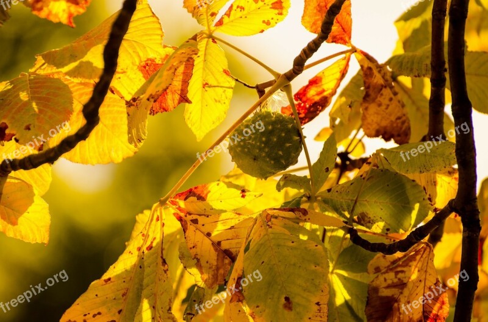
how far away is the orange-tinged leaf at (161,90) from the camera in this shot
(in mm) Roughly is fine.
506 mm.
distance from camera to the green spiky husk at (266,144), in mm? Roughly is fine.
592 mm.
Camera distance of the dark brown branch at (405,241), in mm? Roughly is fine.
519 mm.
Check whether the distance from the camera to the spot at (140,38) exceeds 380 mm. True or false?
True.
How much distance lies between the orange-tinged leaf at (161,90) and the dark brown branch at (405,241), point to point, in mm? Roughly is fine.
192 mm.
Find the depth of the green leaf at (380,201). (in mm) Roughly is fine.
563 mm.
